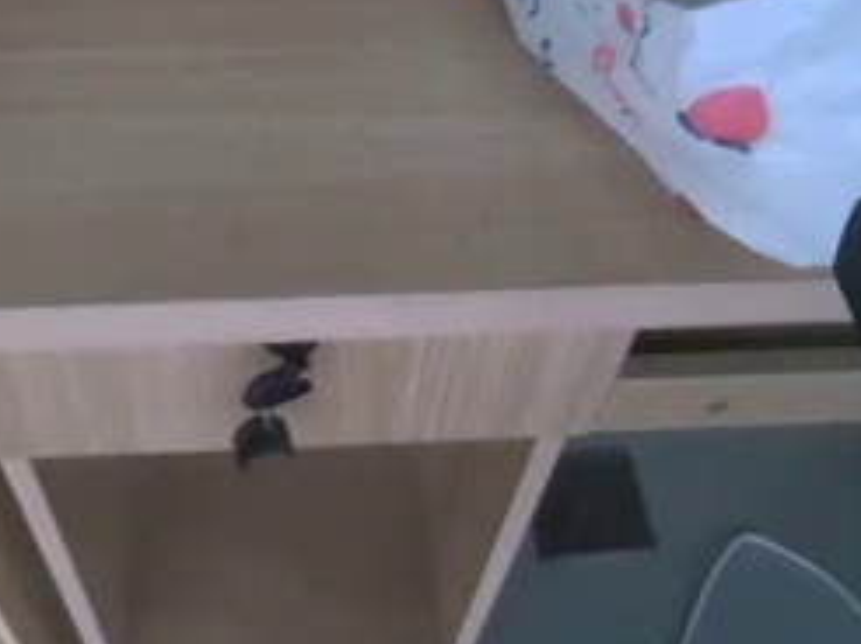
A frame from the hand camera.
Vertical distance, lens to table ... 35.6 cm
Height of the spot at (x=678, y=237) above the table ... 0.0 cm
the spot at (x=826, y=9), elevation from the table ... 11.0 cm
